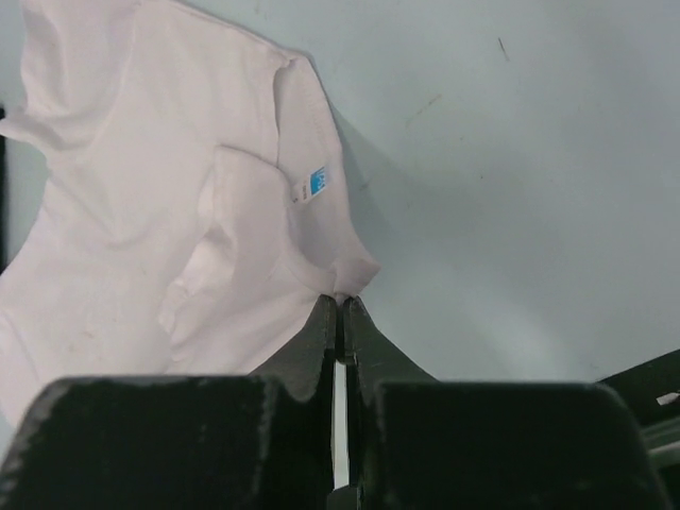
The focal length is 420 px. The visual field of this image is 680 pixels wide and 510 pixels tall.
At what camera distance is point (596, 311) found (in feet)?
0.69

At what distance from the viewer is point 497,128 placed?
212 mm

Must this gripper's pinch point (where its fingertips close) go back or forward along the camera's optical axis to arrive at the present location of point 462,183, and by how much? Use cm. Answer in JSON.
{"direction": "forward", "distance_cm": 7.6}

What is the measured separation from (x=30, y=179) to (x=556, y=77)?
0.45 meters

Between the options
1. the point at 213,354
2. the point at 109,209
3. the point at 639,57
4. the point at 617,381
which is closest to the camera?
the point at 639,57

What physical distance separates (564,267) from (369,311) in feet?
0.38

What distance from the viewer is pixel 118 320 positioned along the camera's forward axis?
0.38 m

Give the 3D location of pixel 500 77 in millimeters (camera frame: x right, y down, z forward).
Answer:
(78, -91, 207)

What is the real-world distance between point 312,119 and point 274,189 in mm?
50

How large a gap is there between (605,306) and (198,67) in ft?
0.96

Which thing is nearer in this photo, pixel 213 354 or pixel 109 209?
pixel 213 354

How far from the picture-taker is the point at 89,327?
0.40m

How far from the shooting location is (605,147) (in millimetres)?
194

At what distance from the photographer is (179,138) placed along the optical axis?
30.5 cm

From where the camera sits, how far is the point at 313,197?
24.9cm

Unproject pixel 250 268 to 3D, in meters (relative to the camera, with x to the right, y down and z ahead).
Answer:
(-0.062, 0.007, 0.273)

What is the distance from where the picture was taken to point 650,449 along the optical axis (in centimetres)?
21.0

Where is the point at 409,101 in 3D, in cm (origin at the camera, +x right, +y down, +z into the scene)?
(3.6, -8.6, 22.8)

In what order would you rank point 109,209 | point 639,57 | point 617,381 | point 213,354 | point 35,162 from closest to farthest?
point 639,57
point 617,381
point 213,354
point 109,209
point 35,162

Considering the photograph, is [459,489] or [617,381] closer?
[459,489]

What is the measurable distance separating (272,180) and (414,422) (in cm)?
25.2

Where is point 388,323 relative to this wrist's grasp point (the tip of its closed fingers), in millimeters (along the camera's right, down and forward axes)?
(28, 24, 111)

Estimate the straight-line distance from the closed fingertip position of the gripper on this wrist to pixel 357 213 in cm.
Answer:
11.4

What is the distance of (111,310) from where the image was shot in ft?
1.25

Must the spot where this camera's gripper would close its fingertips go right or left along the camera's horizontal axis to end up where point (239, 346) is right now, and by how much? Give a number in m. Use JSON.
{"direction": "left", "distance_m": 0.065}

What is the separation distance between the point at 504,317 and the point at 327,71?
0.573 ft
